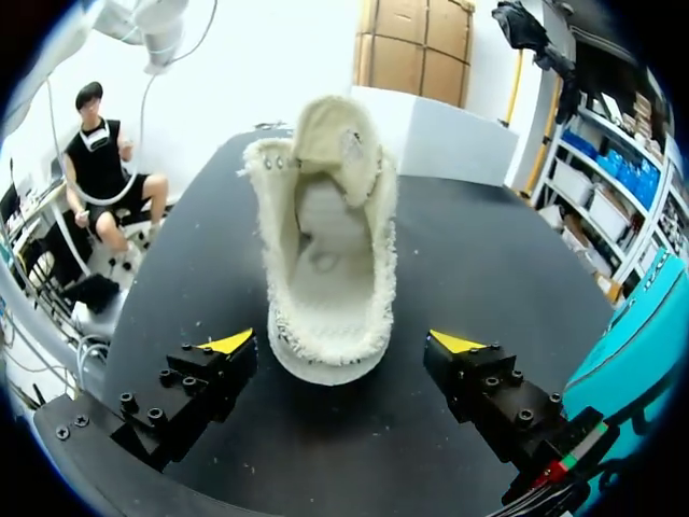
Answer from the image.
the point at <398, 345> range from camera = 14 cm.
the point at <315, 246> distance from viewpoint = 19 cm.
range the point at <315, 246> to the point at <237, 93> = 149 cm.
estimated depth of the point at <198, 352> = 7 cm.
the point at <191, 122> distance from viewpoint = 110 cm.
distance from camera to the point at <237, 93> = 106 cm.
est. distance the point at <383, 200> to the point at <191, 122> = 168 cm.
